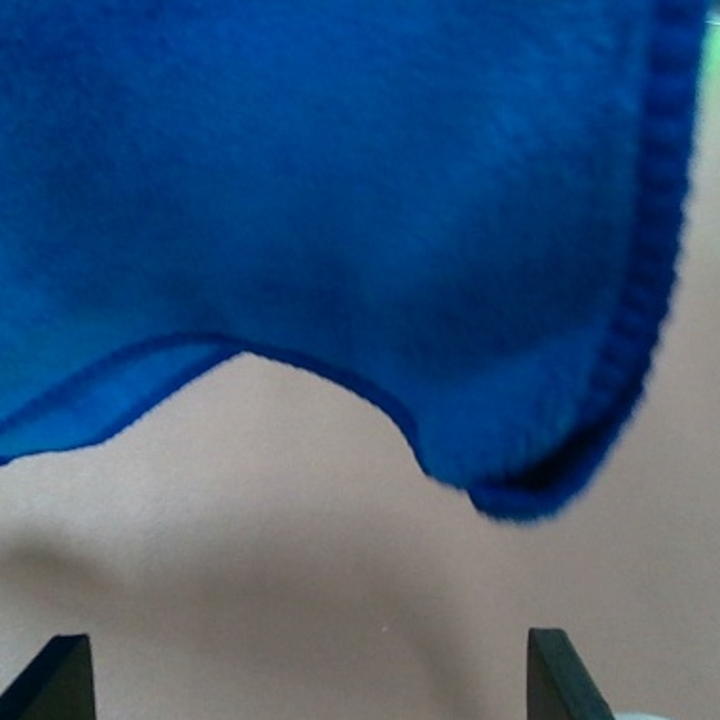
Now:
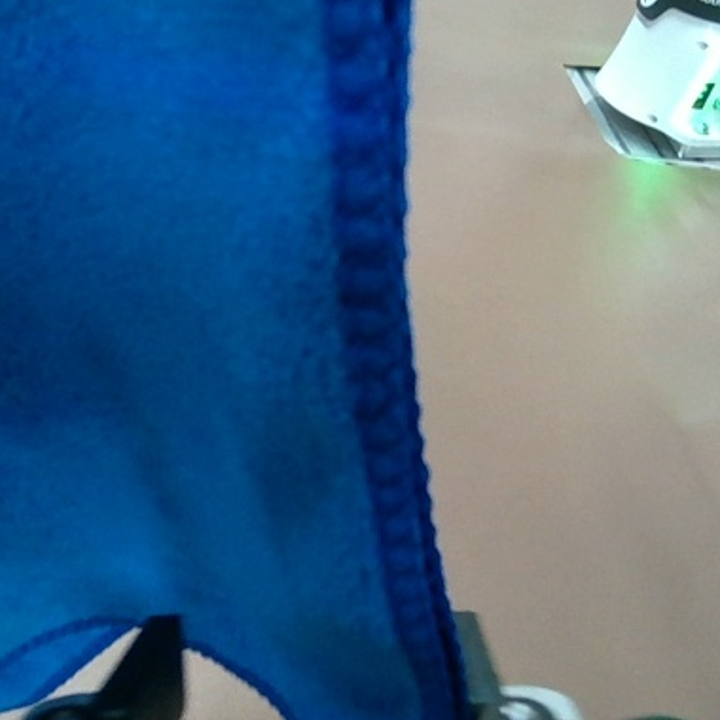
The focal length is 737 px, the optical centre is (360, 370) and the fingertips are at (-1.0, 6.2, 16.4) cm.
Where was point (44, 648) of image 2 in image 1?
[117, 377]
